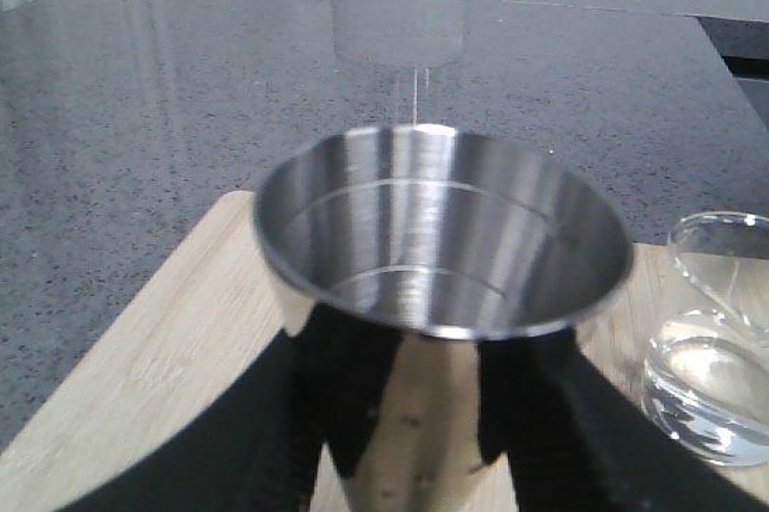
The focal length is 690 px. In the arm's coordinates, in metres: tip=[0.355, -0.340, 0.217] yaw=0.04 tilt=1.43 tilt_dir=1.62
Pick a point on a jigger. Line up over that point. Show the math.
Jigger: at (423, 243)
Spot straight below the gripper: (419, 355)
Error right in the picture ≈ 0.001 m
Error up in the picture ≈ 0.009 m
Picture right, in the arm's axes = (cos(yaw), sin(yaw)) = (cos(0.04), sin(0.04)) = (0.999, 0.040)
Picture up, in the arm's axes = (-sin(yaw), cos(yaw)) = (-0.040, 0.999)
Move = error right * picture right + error up * picture up = 0.001 * (0.999, 0.040) + 0.009 * (-0.040, 0.999) = (0.001, 0.009) m
New position = tip + move = (0.355, -0.340) + (0.001, 0.009) = (0.356, -0.331) m
Length of the move = sqrt(0.001^2 + 0.009^2) = 0.009 m
Lined up before the move (within 0.02 m)? 0.009 < 0.02, so yes
